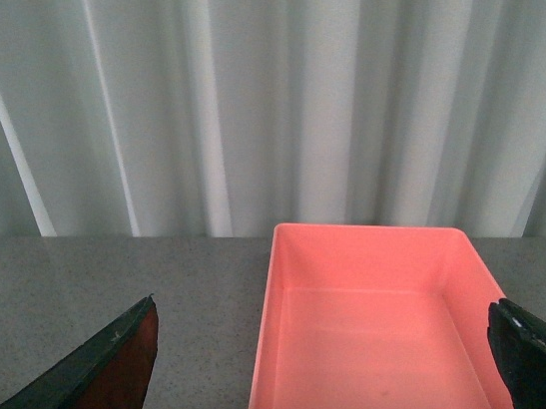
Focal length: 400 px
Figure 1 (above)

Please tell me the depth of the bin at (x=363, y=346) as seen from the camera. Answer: The bin at (x=363, y=346) has a depth from the camera of 458 mm.
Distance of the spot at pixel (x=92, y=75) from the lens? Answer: The distance from the camera to the spot at pixel (x=92, y=75) is 582 mm.
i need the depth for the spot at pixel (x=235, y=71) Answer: The camera depth at the spot at pixel (x=235, y=71) is 560 mm.
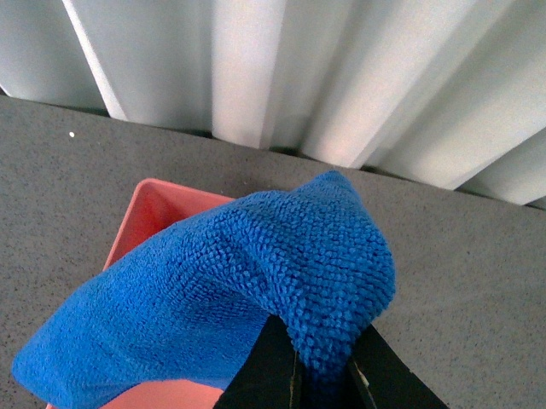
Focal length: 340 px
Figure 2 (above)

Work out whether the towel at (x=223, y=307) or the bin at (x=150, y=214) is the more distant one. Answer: Of the two, the towel at (x=223, y=307) and the bin at (x=150, y=214), the farther is the bin.
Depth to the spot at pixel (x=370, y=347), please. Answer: Judging by eye, the spot at pixel (x=370, y=347) is 70 mm from the camera.
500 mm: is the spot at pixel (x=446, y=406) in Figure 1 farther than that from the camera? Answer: nope
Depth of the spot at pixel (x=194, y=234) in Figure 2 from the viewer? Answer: The camera sees the spot at pixel (x=194, y=234) in Figure 2 at a depth of 104 mm.
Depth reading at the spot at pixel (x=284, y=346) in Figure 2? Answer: The z-distance from the camera to the spot at pixel (x=284, y=346) in Figure 2 is 70 mm.
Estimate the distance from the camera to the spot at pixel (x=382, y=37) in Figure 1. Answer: The distance from the camera to the spot at pixel (x=382, y=37) in Figure 1 is 549 mm.
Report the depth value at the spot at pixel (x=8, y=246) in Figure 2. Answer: Seen from the camera, the spot at pixel (x=8, y=246) in Figure 2 lies at a depth of 403 mm.
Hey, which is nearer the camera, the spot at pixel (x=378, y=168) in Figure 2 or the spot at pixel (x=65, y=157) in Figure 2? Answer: Between the spot at pixel (x=378, y=168) in Figure 2 and the spot at pixel (x=65, y=157) in Figure 2, the one that comes first in depth is the spot at pixel (x=65, y=157) in Figure 2.
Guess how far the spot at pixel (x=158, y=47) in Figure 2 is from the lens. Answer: The spot at pixel (x=158, y=47) in Figure 2 lies at roughly 368 mm from the camera.
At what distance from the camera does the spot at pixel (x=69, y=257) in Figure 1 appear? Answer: The spot at pixel (x=69, y=257) in Figure 1 is at a depth of 636 mm.
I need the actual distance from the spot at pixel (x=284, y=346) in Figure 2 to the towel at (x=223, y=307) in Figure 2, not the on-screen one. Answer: The vector from the spot at pixel (x=284, y=346) in Figure 2 to the towel at (x=223, y=307) in Figure 2 has a length of 44 mm.
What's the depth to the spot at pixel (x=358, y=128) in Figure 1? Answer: The spot at pixel (x=358, y=128) in Figure 1 has a depth from the camera of 597 mm.
